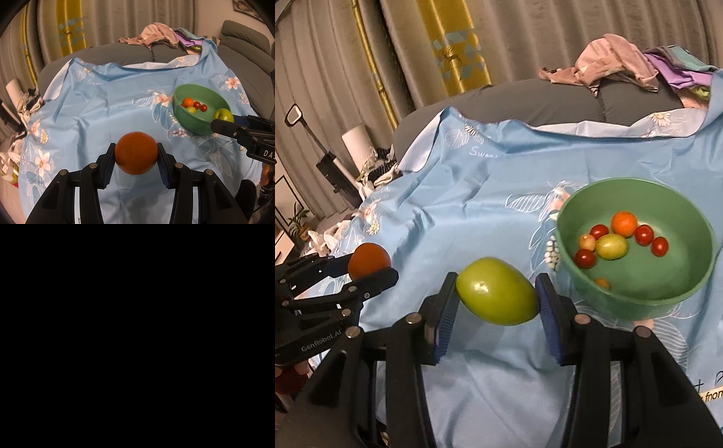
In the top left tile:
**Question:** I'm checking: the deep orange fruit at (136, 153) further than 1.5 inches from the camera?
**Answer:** Yes.

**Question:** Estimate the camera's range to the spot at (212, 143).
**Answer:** 9.8 inches.

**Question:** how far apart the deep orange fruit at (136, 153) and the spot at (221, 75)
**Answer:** 31.6 inches.

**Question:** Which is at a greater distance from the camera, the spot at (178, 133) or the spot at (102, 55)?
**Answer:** The spot at (102, 55).

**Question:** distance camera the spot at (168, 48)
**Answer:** 22.6 inches.

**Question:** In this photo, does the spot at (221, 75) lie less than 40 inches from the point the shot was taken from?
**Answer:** Yes.

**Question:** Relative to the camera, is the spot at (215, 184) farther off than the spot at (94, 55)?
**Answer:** No.

